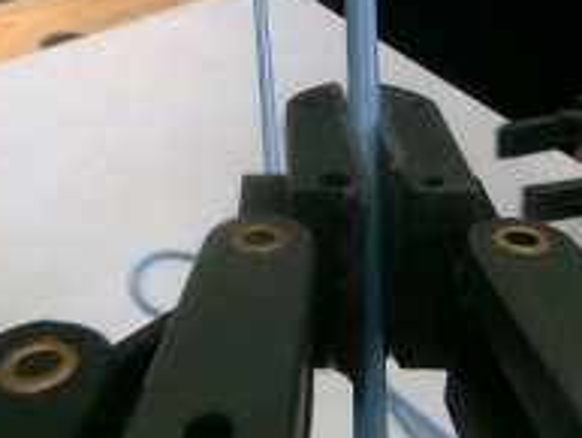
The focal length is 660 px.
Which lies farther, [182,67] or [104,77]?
[182,67]

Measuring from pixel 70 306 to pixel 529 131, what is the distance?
0.963ft

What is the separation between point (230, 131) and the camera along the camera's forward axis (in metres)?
0.488

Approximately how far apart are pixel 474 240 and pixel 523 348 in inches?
0.72

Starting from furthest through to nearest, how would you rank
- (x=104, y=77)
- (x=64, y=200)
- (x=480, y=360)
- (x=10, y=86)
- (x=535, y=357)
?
(x=104, y=77)
(x=10, y=86)
(x=64, y=200)
(x=480, y=360)
(x=535, y=357)

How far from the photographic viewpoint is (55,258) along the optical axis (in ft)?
1.213

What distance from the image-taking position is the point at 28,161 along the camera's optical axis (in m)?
0.415

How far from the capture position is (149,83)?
503 millimetres

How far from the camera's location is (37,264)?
1.192ft

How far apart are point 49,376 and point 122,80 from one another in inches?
18.19

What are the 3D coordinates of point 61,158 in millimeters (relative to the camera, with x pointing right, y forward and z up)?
(-147, 425, 39)

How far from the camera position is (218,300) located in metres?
0.069

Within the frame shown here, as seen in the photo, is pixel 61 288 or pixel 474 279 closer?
pixel 474 279

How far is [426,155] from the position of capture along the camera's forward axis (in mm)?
96

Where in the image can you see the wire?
(363, 64)

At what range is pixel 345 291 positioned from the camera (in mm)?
92

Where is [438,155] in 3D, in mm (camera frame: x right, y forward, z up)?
(22, 96, 9)

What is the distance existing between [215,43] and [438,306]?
51.0 cm
